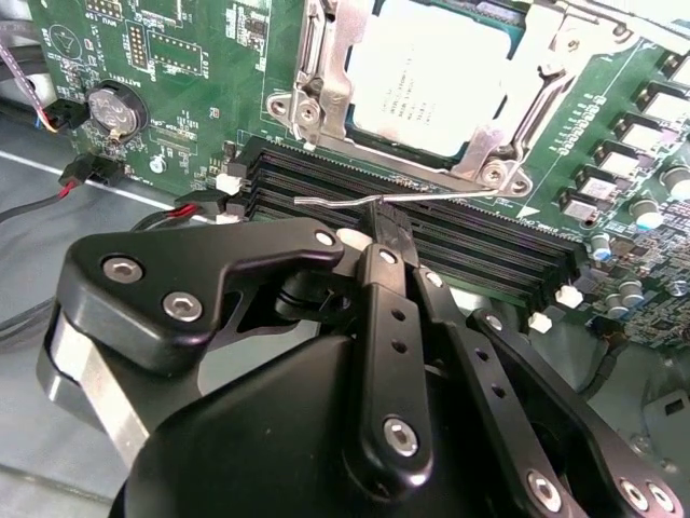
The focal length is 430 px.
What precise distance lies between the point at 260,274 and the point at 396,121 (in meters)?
0.077

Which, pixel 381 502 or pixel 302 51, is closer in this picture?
pixel 381 502

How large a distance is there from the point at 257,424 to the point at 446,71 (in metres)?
0.112

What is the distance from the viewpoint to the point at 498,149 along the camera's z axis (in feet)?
0.476

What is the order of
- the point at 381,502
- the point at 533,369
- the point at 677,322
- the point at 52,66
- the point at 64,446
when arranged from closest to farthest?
1. the point at 381,502
2. the point at 533,369
3. the point at 64,446
4. the point at 52,66
5. the point at 677,322

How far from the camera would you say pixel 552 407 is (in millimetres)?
96

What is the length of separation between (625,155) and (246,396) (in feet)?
0.446

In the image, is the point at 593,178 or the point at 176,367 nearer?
the point at 176,367

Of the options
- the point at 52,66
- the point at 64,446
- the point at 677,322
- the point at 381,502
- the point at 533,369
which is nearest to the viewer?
the point at 381,502

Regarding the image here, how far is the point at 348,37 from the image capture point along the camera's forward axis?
0.128 meters

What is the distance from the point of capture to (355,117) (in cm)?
14.6

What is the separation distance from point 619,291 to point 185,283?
183 mm

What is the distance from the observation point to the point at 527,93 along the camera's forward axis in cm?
12.9

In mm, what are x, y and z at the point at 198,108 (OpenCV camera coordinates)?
(-57, -58, 166)

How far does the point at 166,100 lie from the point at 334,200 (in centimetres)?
7.7

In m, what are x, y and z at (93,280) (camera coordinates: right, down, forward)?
(-0.041, 0.004, 0.068)

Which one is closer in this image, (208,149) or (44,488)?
(44,488)

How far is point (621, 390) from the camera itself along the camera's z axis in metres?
0.188

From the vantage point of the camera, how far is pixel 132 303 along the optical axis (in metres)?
0.068

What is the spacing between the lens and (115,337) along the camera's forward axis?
0.068m

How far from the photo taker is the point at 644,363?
20.1cm

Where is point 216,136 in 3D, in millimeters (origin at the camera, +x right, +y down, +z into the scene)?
(-52, -49, 174)

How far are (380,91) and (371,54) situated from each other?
0.038ft
